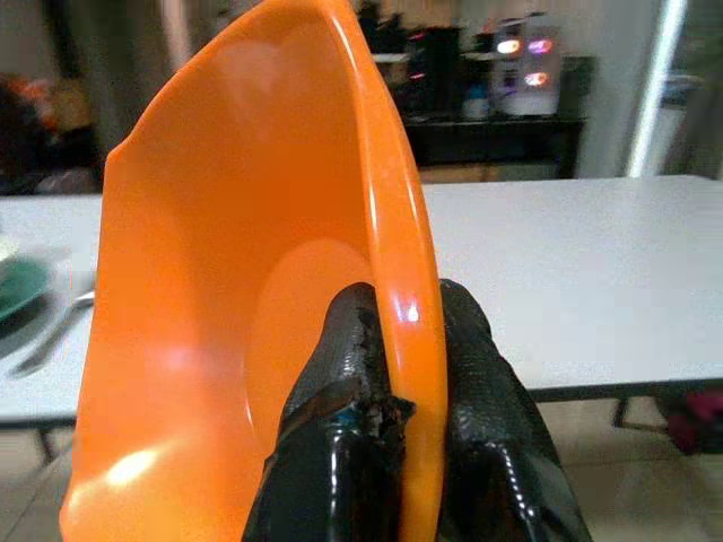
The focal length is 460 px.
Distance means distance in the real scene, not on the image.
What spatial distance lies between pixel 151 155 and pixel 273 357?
0.089 meters

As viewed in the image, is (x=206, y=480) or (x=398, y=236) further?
(x=206, y=480)

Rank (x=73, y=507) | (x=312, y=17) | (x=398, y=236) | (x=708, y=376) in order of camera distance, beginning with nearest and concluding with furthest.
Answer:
(x=398, y=236)
(x=312, y=17)
(x=73, y=507)
(x=708, y=376)

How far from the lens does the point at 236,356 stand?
17.8 cm

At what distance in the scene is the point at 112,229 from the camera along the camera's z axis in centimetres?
18.3

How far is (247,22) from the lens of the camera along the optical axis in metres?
0.108

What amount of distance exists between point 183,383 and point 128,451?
3.1 cm

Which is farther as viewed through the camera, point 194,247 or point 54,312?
point 54,312

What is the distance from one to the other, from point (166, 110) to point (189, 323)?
0.081 m

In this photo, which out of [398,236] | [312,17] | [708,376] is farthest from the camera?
[708,376]

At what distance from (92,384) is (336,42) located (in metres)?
0.166

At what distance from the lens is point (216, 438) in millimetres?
172

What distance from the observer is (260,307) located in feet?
0.561

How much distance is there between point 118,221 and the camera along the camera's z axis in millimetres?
183

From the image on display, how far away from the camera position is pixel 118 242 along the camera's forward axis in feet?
0.603

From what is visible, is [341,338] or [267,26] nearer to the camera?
[341,338]

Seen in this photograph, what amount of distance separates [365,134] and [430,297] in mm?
26

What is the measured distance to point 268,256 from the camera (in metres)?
0.164

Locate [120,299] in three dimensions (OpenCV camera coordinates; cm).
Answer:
(-9.7, 1.4, 18.4)

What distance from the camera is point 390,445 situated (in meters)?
0.056

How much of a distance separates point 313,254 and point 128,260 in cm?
8.8

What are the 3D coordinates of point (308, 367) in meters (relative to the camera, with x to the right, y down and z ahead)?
(-0.008, 0.015, 0.067)

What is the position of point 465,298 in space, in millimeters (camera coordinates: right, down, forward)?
(18, 6, 79)
